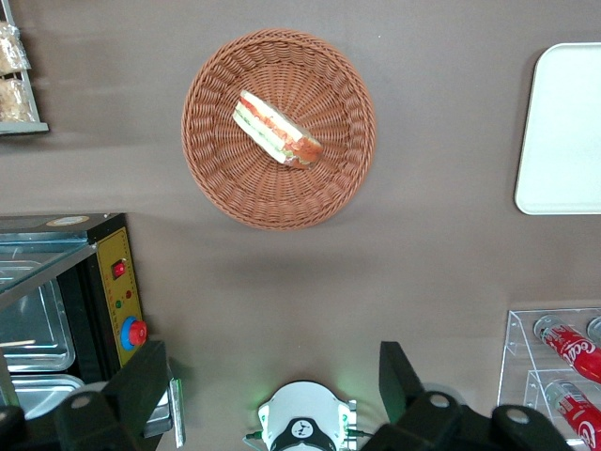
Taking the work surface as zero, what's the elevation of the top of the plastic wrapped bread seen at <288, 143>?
132 mm.
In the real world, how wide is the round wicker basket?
287 mm.
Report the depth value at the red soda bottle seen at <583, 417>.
576 mm.
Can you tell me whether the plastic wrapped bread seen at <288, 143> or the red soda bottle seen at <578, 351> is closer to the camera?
The plastic wrapped bread.
